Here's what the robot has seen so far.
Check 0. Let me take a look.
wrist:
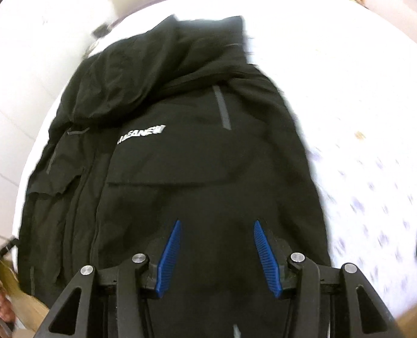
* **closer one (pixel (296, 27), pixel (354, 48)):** Pixel (354, 48).
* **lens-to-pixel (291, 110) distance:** 21.0 cm.
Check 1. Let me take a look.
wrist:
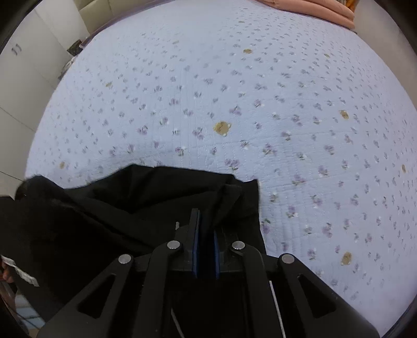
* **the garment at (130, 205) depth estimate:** 16.6 cm.
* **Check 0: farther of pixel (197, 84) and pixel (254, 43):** Pixel (254, 43).
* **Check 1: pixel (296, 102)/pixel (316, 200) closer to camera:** Pixel (316, 200).
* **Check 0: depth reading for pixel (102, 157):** 23.1 cm.
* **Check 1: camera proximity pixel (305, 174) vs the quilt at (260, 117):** Pixel (305, 174).
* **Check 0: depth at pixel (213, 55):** 24.6 cm.
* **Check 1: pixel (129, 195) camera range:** 16.5 cm.
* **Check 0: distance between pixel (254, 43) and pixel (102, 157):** 35.9 cm.
